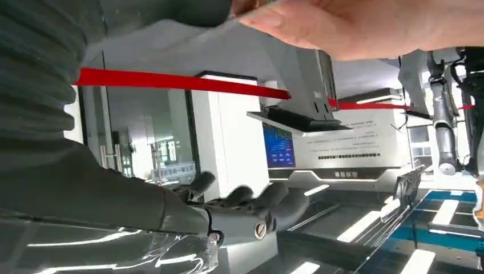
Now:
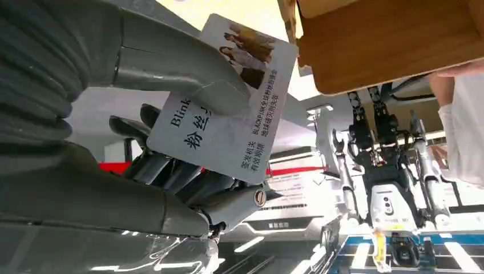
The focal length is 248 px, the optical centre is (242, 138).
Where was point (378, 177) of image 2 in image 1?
out of view
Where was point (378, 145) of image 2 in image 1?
out of view
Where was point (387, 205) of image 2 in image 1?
out of view
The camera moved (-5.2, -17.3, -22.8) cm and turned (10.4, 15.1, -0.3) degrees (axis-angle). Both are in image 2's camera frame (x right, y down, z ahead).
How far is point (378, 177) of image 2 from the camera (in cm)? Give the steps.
Same point in image 1: out of view, so can't triangulate
Estimated depth ≈ 181.3 cm
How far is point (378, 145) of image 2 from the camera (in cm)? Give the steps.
Same point in image 1: out of view, so can't triangulate
Estimated depth ≈ 187.7 cm
